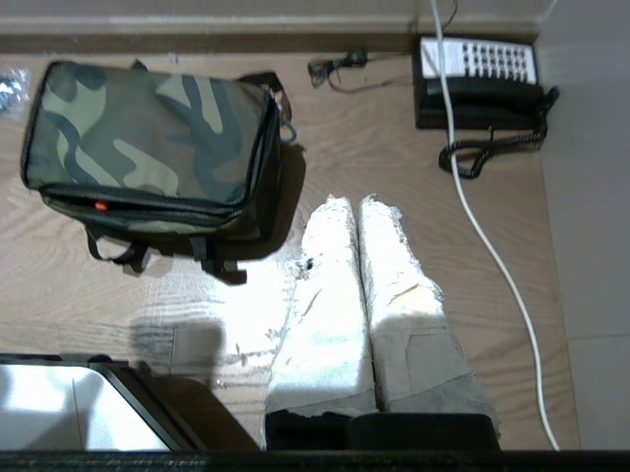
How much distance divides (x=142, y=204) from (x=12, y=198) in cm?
34.5

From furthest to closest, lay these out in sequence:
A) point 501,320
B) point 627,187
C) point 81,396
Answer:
point 501,320 → point 627,187 → point 81,396

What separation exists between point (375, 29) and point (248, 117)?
331 millimetres

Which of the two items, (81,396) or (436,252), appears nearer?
(81,396)

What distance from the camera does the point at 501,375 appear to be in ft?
2.092

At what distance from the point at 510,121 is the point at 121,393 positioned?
693 millimetres

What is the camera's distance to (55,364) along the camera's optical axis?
15.64 inches

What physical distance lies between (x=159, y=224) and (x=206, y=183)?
85 mm

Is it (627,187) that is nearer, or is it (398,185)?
(627,187)

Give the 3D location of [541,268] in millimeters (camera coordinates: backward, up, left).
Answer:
(-675, -52, -364)

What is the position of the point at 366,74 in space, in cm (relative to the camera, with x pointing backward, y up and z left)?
(-77.7, 29.7, -9.5)

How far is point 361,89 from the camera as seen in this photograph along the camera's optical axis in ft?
2.530

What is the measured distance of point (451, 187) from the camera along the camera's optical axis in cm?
71.6

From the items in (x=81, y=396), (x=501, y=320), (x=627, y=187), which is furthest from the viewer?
(x=501, y=320)

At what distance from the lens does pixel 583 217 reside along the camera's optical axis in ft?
1.972

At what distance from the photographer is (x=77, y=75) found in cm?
57.5

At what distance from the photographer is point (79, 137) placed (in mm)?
555

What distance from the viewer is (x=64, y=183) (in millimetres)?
549

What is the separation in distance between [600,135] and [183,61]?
0.699 meters

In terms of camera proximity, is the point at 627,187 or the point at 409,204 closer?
the point at 627,187

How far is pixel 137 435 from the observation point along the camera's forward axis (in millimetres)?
383

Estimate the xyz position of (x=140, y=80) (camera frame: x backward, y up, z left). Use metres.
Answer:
(-0.567, 0.209, 0.233)

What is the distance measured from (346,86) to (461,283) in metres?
0.403
